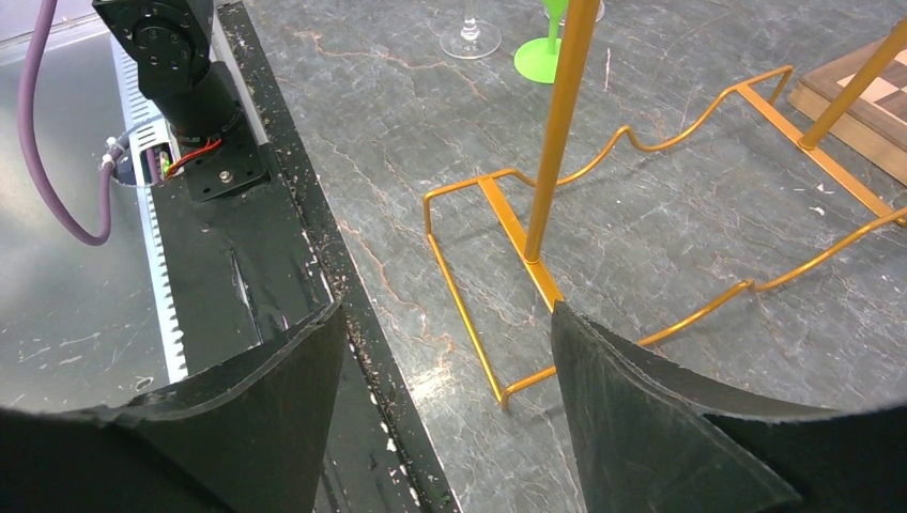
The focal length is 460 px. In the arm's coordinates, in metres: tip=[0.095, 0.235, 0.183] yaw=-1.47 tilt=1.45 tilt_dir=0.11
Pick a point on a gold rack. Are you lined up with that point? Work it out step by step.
Gold rack: at (764, 104)
Going straight down, the gripper lands at: (471, 431)
Offset right in the picture ≈ 0.242 m
Offset up in the picture ≈ 0.234 m
Picture right, in the arm's axes = (cos(yaw), sin(yaw)) = (cos(-1.47), sin(-1.47)) = (0.101, -0.995)
Picture up, in the arm's axes = (-sin(yaw), cos(yaw)) = (0.995, 0.101)
Move = offset right × picture right + offset up × picture up = 0.242 × (0.101, -0.995) + 0.234 × (0.995, 0.101) = (0.257, -0.217) m
Target = tip + move = (0.095, 0.235) + (0.257, -0.217) = (0.352, 0.018) m
Length of the move = √(0.257² + (-0.217)²) = 0.336 m
Lined up (within 0.02 m)? 0.336 ≥ 0.02, so no
